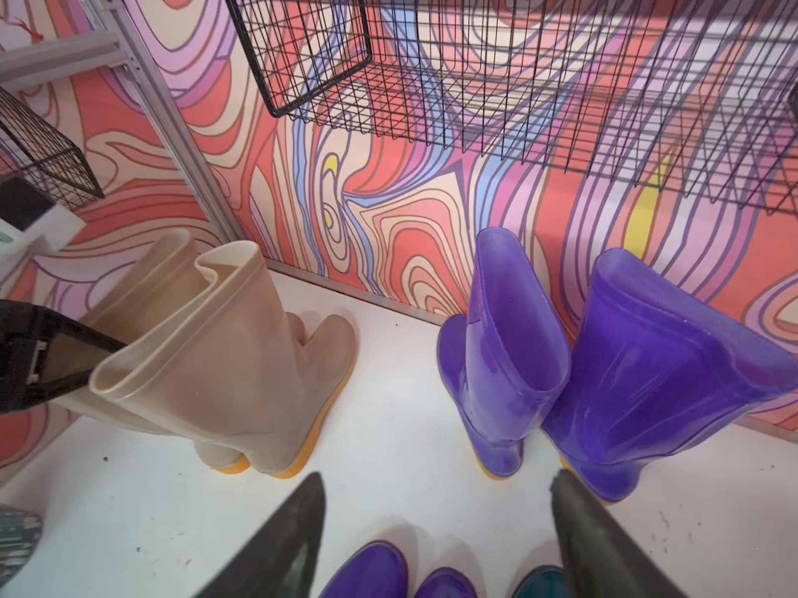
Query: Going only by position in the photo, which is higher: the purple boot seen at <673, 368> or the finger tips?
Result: the purple boot seen at <673, 368>
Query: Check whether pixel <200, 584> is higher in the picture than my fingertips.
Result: no
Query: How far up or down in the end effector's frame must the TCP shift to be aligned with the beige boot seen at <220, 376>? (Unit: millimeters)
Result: down: 107 mm
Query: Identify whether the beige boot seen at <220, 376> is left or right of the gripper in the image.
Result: left
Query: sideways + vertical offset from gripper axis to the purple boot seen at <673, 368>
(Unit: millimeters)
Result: right: 183 mm, then down: 78 mm
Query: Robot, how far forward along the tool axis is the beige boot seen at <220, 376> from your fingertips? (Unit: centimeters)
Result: ~17.8 cm
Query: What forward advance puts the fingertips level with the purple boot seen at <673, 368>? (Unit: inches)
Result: ~6.1 in
